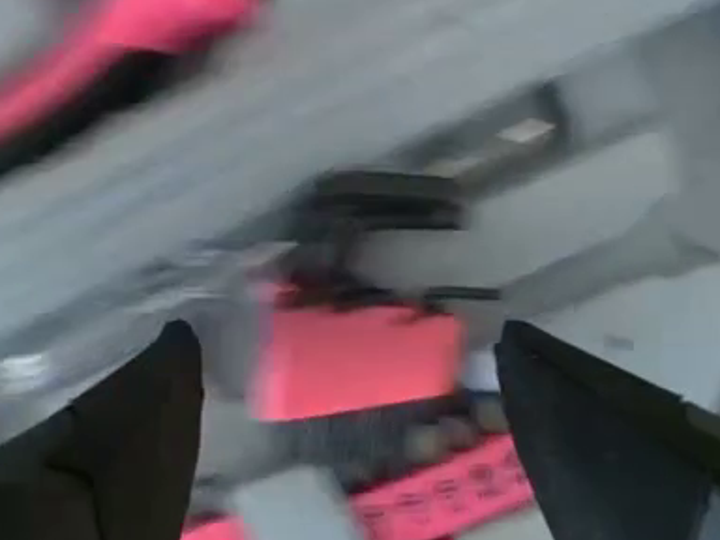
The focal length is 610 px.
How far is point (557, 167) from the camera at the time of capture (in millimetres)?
131

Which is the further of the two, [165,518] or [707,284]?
[707,284]

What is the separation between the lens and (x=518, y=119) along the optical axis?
0.128 meters

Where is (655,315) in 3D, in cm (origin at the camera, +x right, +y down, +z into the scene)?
(6.6, 1.0, 14.2)

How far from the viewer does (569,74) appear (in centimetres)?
12.5

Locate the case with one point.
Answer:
[550, 36]

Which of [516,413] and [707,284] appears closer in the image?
[516,413]

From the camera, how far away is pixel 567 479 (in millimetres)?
86

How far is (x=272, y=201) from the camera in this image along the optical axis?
12.1 centimetres

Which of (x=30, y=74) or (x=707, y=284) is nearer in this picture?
(x=30, y=74)

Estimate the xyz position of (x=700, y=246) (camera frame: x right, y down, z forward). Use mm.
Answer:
(73, -5, 139)

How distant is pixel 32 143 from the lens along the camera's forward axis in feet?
0.375

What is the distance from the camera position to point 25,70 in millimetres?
111

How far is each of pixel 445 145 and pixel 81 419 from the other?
0.088 metres

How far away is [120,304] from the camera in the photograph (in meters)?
0.130

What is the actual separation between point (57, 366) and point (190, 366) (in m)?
0.063
